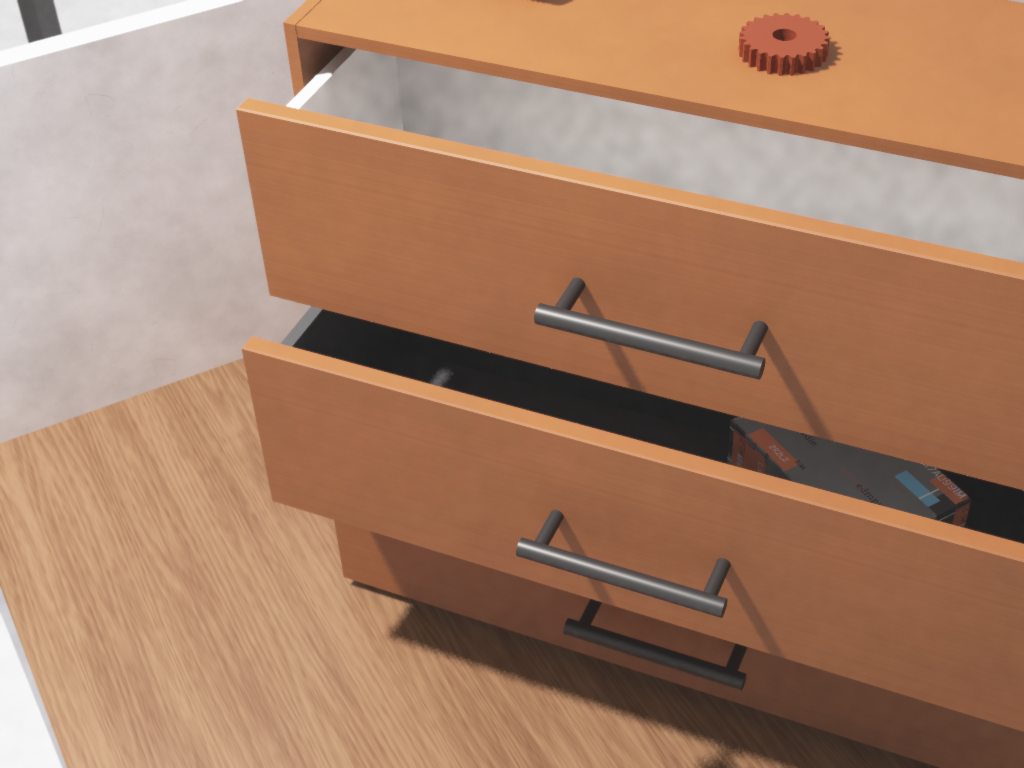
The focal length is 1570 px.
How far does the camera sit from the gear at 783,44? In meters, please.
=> 0.820 m
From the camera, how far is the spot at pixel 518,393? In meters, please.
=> 1.052 m
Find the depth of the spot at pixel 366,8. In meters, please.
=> 0.889 m
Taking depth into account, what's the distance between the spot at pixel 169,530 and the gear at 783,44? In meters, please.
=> 0.608 m
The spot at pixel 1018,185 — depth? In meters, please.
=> 0.854 m
